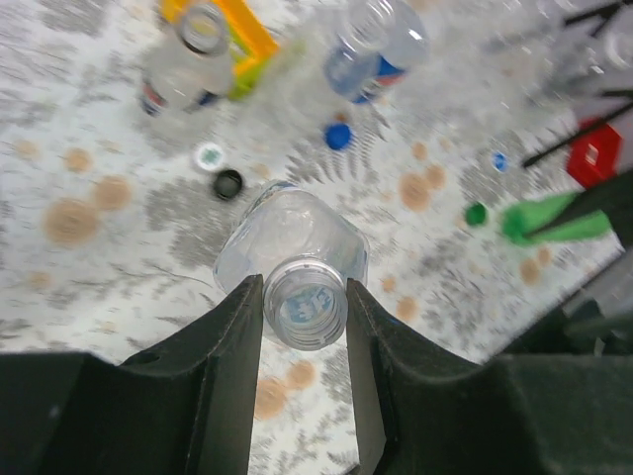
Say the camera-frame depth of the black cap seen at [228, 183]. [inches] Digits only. 14.9
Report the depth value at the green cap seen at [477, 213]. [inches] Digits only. 19.9
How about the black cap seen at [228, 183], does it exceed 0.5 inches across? yes
